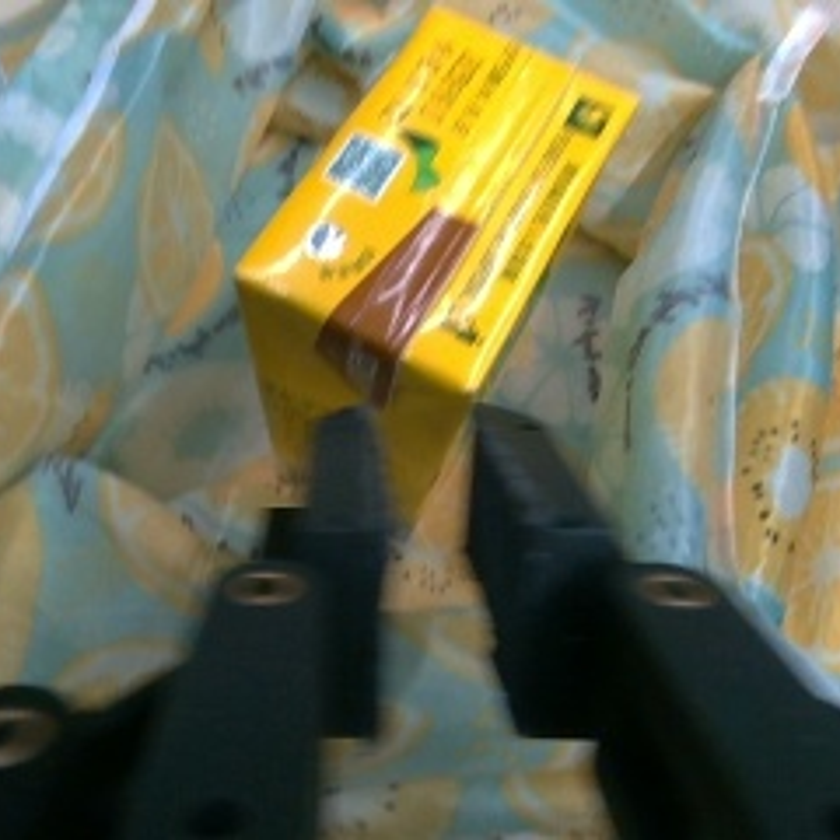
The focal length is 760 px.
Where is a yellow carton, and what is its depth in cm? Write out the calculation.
Location: (439, 225)
Edge pixels: (291, 195), (520, 317)
Apparent span = sqrt((520 - 291)^2 + (317 - 195)^2) = 259 px
Actual span: about 4.0 cm
Distance = focal length * actual span / apparent span = 760 * 4.0 / 259 = 11.7 cm
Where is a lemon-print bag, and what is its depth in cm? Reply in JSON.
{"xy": [19, 421], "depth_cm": 13.6}
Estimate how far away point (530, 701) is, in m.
0.08
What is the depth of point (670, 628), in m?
0.07
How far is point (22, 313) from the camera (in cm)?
13.5
